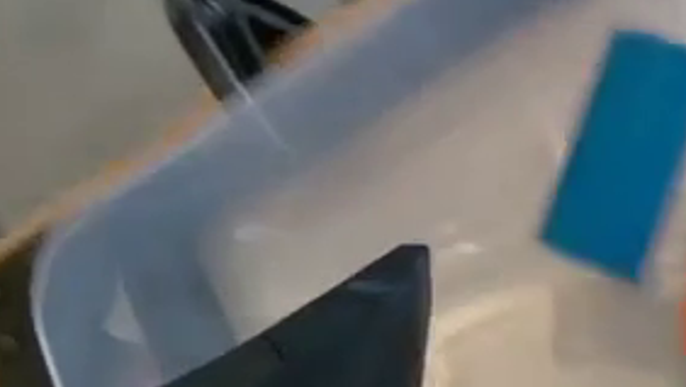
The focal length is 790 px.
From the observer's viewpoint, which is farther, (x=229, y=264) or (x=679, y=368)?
(x=229, y=264)

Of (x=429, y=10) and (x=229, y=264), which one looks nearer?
(x=429, y=10)

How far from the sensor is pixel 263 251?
261 mm

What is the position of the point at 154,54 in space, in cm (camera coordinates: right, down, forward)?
(-25.7, -19.6, 115.0)

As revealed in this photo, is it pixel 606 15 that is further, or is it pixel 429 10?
pixel 606 15

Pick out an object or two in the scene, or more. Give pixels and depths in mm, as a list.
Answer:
- seemingly loose blue block (623,152): 203 mm

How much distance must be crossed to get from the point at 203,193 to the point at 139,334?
39 mm

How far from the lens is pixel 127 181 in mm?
191

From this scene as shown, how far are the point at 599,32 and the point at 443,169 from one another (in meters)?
0.062

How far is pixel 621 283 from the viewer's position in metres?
0.212

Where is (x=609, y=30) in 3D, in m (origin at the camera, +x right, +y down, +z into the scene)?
(0.077, -0.047, 0.216)

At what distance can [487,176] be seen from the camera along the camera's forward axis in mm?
231

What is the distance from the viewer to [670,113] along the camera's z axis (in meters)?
0.197

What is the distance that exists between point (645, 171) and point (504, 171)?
0.143 ft

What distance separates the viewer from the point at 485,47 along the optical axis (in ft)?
0.761

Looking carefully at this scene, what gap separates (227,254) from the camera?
261 mm

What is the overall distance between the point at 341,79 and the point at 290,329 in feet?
0.451

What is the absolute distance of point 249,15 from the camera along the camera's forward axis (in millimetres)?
267
